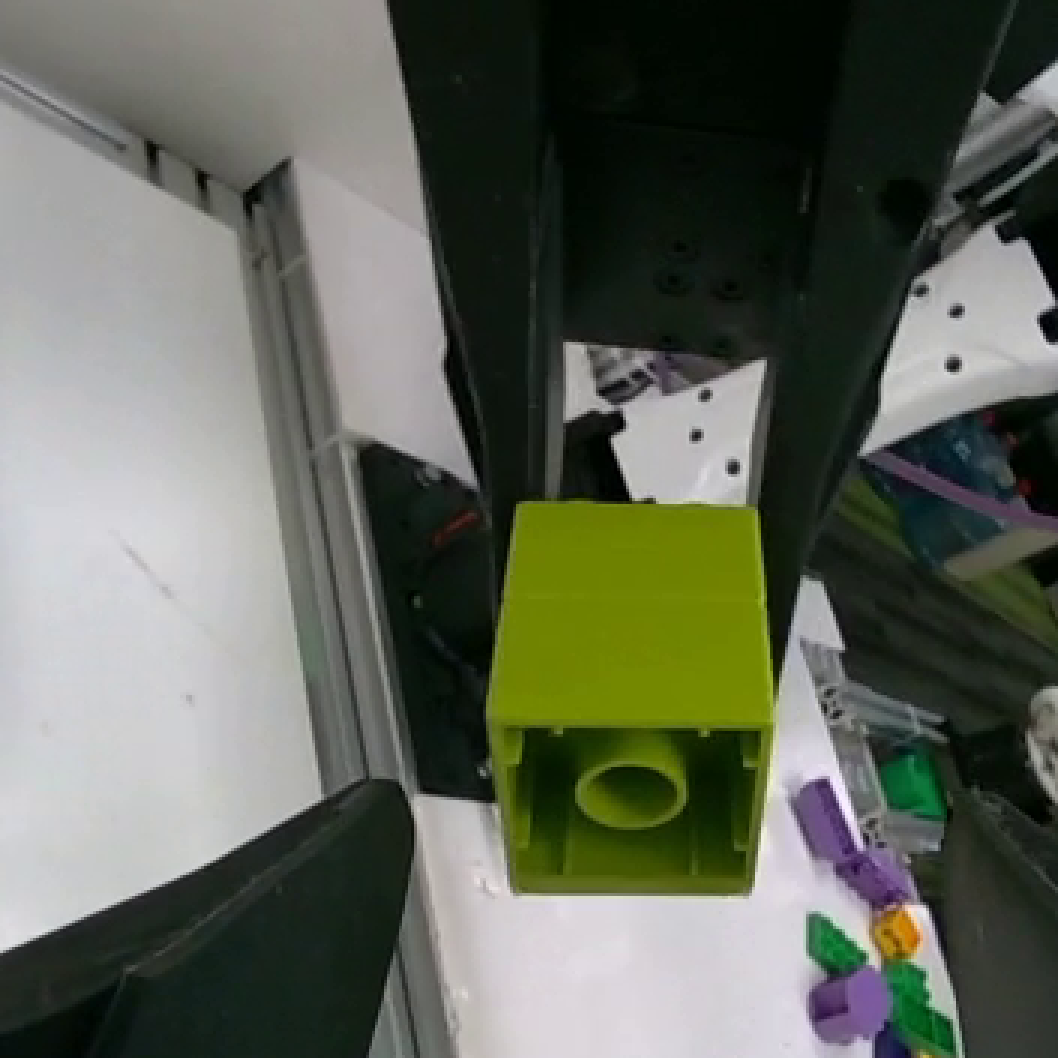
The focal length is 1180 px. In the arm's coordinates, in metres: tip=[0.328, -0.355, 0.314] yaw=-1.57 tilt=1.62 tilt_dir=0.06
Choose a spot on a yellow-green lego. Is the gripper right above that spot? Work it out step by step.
Yellow-green lego: at (630, 687)
Spot straight below the gripper: (659, 813)
Offset right in the image ≈ -0.019 m
Offset up in the image ≈ 0.000 m
Image right, in the arm's axes = (cos(yaw), sin(yaw)) = (cos(-1.57), sin(-1.57)) = (0.001, -1.000)
Image up, in the arm's axes = (-sin(yaw), cos(yaw)) = (1.000, 0.001)
Move = offset right × image right + offset up × image up = -0.019 × (0.001, -1.000) + 0.000 × (1.000, 0.001) = (0.000, 0.019) m
Target = tip + move = (0.328, -0.355) + (0.000, 0.019) = (0.328, -0.336) m
Distance to move = √(0.000² + 0.019²) = 0.019 m
Lined up (within 0.02 m)? 0.019 < 0.02, so yes
